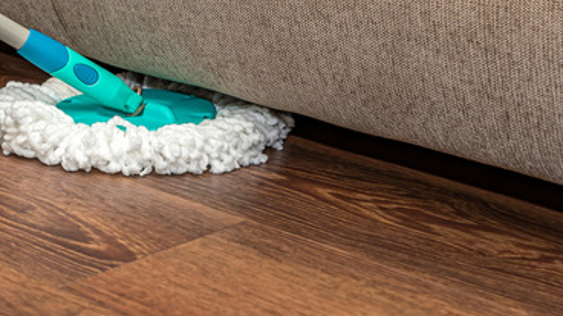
i wonder if the plastic handle joint is wider than 1 centimeter -> Yep
distance from the mop head @ (124, 139) to the plastic handle joint @ (80, 72)? -> 9 centimeters
Let me know the depth of the plastic handle joint. -> 167 centimeters
